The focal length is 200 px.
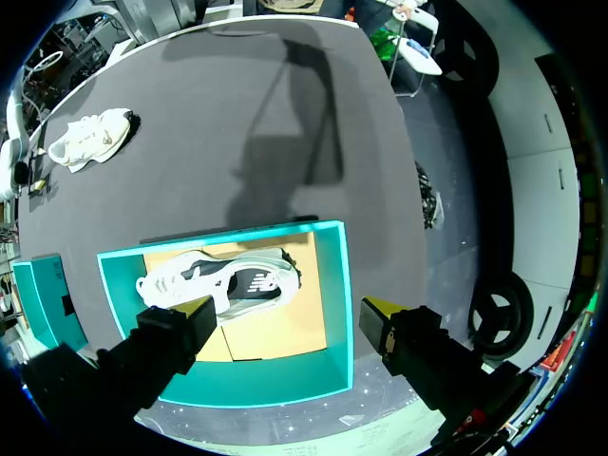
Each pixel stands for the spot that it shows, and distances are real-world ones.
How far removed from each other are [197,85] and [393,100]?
19.23 inches

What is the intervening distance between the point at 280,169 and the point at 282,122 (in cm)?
10.3

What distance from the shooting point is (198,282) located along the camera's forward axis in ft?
0.846

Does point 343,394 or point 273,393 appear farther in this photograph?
point 343,394

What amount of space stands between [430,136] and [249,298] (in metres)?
1.760

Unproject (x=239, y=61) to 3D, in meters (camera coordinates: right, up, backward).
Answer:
(-0.138, 0.396, -0.343)

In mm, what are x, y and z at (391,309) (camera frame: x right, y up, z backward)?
(47, -41, -87)

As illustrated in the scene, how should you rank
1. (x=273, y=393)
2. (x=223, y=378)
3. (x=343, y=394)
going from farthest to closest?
(x=343, y=394), (x=223, y=378), (x=273, y=393)

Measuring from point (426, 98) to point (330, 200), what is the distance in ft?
5.945

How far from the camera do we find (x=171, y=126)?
32.8cm

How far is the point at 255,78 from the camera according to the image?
35.2cm

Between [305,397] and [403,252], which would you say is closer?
[305,397]

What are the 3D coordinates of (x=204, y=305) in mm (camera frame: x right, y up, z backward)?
(-47, -39, -88)

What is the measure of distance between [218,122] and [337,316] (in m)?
0.425

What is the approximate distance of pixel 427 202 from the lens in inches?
37.96

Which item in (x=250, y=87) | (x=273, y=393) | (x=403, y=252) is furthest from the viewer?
(x=403, y=252)

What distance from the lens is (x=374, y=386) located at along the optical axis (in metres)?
1.335

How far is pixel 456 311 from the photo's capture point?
4.705 ft

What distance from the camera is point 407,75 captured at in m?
1.227

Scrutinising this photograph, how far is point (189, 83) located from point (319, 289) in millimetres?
549

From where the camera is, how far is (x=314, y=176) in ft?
1.246

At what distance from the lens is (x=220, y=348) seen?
0.352m

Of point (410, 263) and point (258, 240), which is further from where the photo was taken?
point (410, 263)
